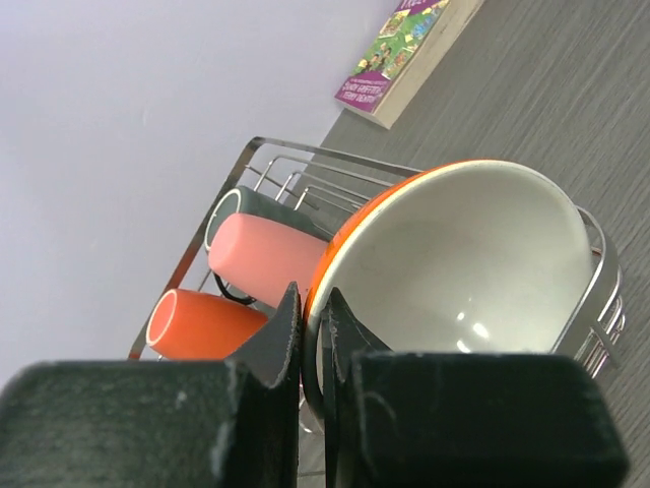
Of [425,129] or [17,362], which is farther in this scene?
[17,362]

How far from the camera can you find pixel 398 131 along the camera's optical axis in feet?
1.459

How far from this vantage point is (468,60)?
1.326 feet

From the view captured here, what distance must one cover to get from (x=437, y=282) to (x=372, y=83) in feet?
1.219

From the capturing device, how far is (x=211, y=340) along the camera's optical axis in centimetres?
37.9

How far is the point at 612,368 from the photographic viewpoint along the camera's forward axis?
209mm

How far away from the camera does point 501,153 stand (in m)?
0.324

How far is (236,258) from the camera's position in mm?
319

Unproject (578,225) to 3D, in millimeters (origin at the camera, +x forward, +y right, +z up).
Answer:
(139, 89, 7)

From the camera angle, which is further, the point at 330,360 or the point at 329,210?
the point at 329,210

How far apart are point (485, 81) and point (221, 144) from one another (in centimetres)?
32.7

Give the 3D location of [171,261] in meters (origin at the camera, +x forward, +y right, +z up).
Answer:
(0.562, -0.219, -0.022)

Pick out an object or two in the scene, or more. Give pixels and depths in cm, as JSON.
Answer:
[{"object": "bowl", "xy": [467, 264], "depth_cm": 17.0}]

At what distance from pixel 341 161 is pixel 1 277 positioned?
1.459 feet

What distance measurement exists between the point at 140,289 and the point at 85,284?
0.223ft

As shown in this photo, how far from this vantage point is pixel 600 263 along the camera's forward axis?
0.134 m

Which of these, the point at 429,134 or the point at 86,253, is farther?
the point at 86,253

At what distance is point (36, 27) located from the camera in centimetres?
40.7
